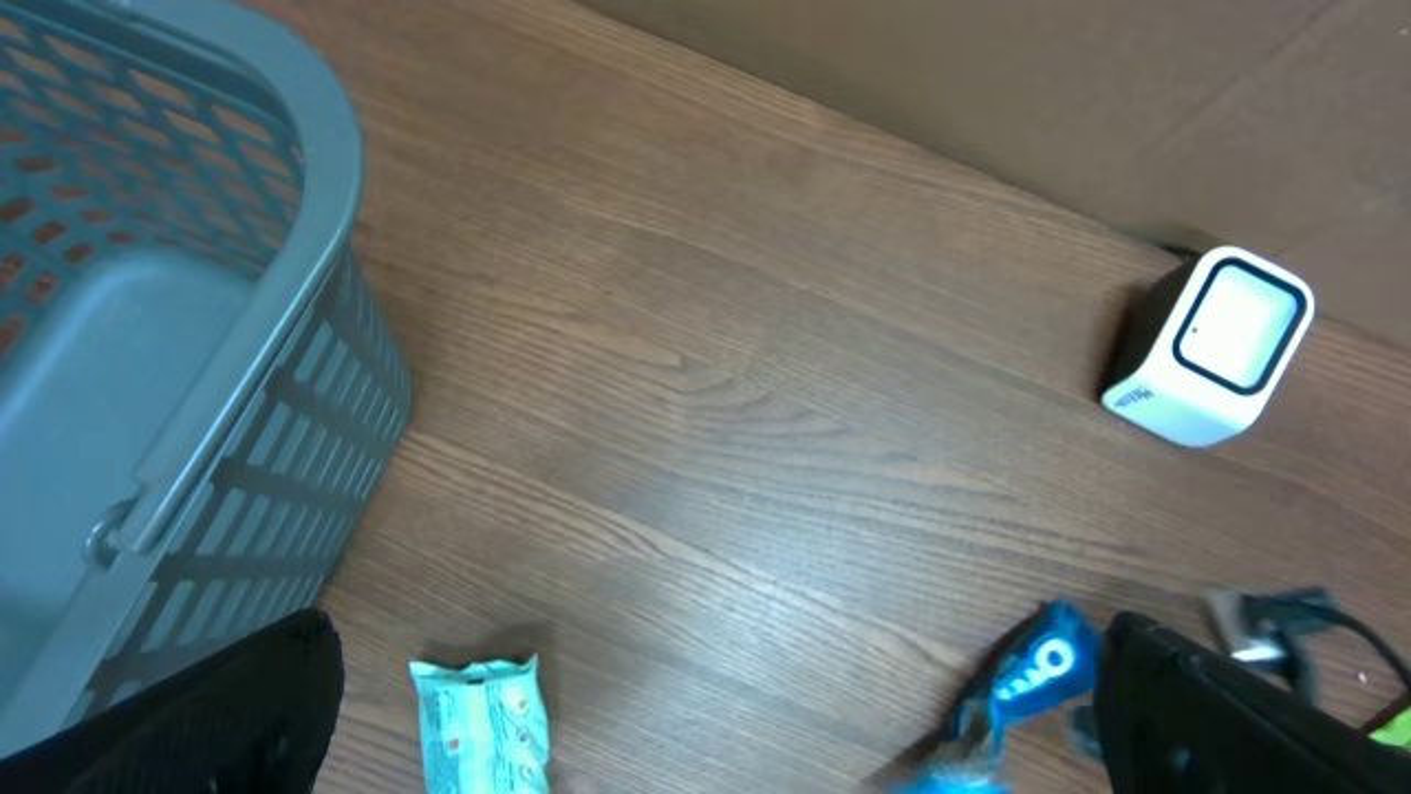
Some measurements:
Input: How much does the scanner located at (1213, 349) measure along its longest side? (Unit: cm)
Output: 14.1 cm
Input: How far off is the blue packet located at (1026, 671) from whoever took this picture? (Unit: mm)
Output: 461 mm
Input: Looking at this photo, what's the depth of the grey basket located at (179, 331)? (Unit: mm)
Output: 472 mm
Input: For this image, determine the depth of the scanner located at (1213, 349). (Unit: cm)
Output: 50.1 cm
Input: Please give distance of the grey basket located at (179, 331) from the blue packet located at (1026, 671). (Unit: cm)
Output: 60.1 cm
